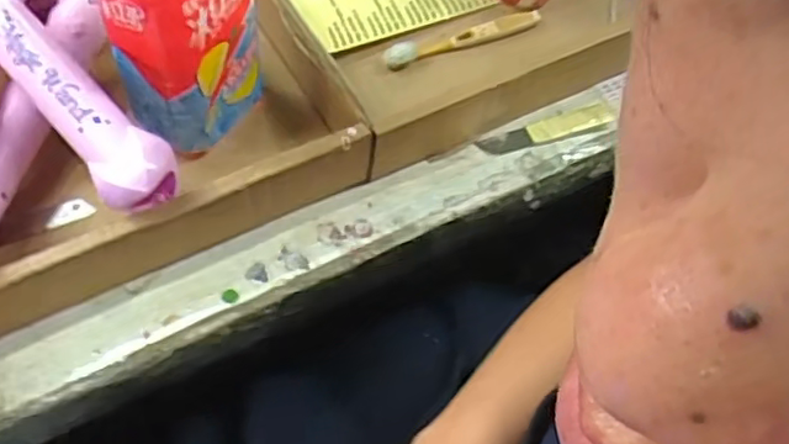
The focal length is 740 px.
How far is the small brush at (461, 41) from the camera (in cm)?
59.4
